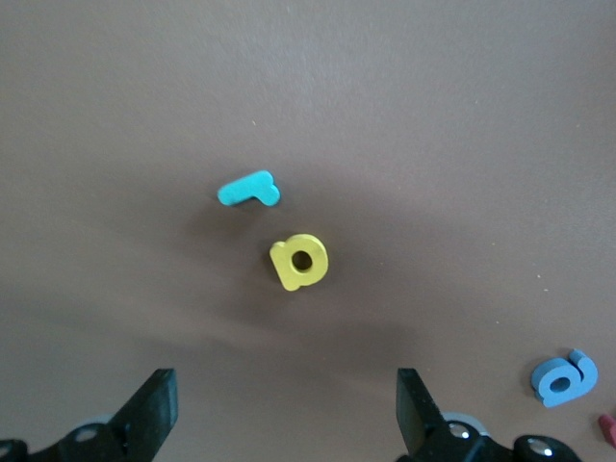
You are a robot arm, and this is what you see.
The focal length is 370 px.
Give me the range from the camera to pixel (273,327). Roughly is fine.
Looks like 20 cm.

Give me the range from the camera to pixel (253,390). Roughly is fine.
Looks like 20 cm.

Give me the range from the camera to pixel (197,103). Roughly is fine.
Looks like 17 cm.

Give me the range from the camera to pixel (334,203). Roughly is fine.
Looks like 18 cm.

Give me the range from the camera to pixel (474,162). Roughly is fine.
Looks like 18 cm.

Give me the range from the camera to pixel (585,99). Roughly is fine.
Looks like 17 cm.

